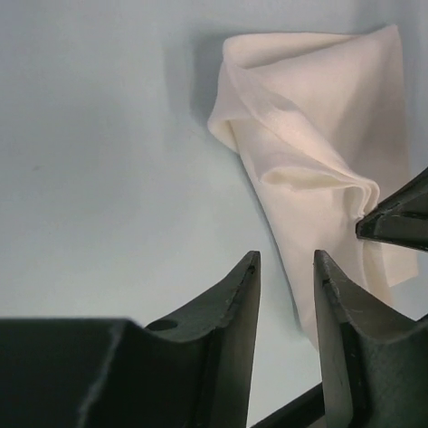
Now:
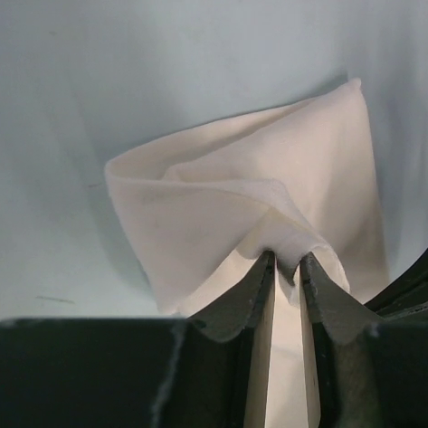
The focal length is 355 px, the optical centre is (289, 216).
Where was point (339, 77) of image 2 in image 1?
[382, 26]
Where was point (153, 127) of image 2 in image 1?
[269, 27]
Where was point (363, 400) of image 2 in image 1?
on the gripper
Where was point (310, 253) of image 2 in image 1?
moved
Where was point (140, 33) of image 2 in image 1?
out of view
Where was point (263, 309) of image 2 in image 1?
on the gripper
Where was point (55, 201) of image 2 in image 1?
[209, 61]
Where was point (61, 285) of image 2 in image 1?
[202, 125]
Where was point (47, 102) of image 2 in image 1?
out of view
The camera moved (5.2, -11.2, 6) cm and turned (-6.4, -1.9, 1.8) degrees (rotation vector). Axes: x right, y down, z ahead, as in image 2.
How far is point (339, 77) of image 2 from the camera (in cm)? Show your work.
Same point in image 1: (382, 26)
Lens distortion: small
Corrected for the turn = (382, 26) rotated by (6.4, 1.9, -1.8) degrees = (395, -34)
Disparity in y = -34 − 77 = -111 px
Pixels from centre = -34 − 216 = -250 px
Depth = (focal length × move down − pixels from centre × move ahead) ÷ disparity = (355 × (-11.2) − (-250) × 6) ÷ (-111) = (-3976 − (-1500)) ÷ (-111) = -2476 ÷ (-111) = 22.3 cm
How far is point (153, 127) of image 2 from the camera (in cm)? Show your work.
Same point in image 1: (269, 27)
Lens distortion: small
Corrected for the turn = (269, 27) rotated by (6.4, 1.9, -1.8) degrees = (273, -26)
Disparity in y = -26 − 127 = -153 px
Pixels from centre = -26 − 216 = -242 px
Depth = (focal length × move down − pixels from centre × move ahead) ÷ disparity = (355 × (-11.2) − (-242) × 6) ÷ (-153) = (-3976 − (-1452)) ÷ (-153) = -2524 ÷ (-153) = 16.5 cm
